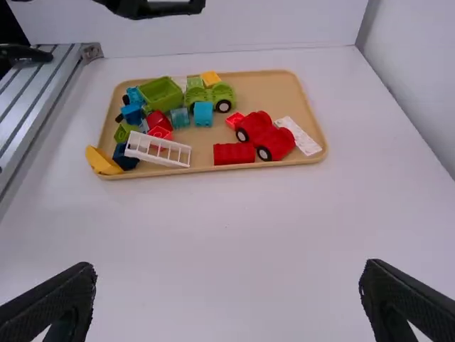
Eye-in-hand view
### From the wrist camera, does the white ladder show up left or right of the gripper? Reply in plain English.
Left!

### How far must you still advance to be level with the white ladder? Reply in plain English.
The white ladder is 343 mm ahead.

